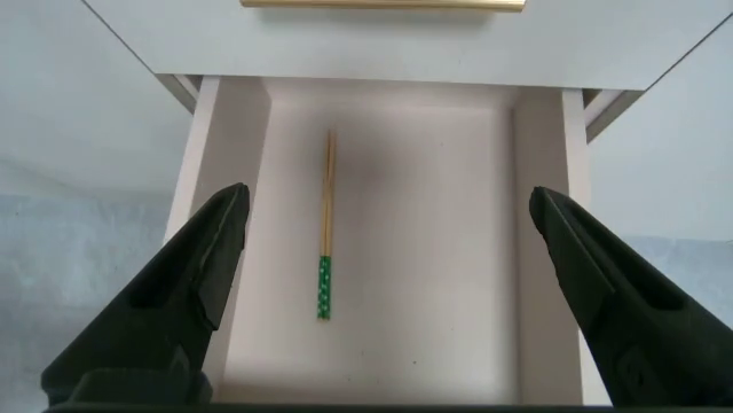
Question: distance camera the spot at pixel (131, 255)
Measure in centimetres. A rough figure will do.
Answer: ~83 centimeters

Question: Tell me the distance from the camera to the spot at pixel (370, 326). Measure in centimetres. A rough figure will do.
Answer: ~43 centimeters

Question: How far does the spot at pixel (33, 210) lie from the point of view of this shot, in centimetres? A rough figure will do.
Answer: ~87 centimeters

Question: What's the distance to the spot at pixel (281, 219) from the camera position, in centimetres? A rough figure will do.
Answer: ~46 centimeters

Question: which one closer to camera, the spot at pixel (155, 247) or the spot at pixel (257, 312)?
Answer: the spot at pixel (257, 312)

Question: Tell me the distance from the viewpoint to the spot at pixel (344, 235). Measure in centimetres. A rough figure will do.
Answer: ~46 centimeters

